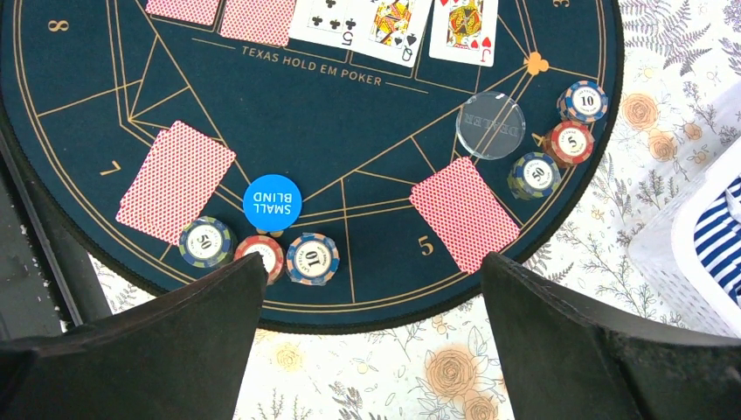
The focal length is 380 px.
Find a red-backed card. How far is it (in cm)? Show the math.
Location: (453, 200)
Edges: (437, 234), (492, 193)
Apparent size = √((492 - 437)² + (234 - 193)²) = 69 px
Physical size ≈ 6.4 cm
Depth = focal length · physical size / apparent size = 380 · 6.4 / 69 = 35.2 cm
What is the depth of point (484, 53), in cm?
36.3
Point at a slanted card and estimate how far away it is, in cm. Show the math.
Location: (464, 17)
Edges: (432, 28), (495, 33)
Apparent size = √((495 - 432)² + (33 - 28)²) = 63 px
Physical size ≈ 6.2 cm
Depth = focal length · physical size / apparent size = 380 · 6.2 / 63 = 37.4 cm
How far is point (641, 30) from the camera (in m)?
0.384
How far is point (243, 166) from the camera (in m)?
0.334
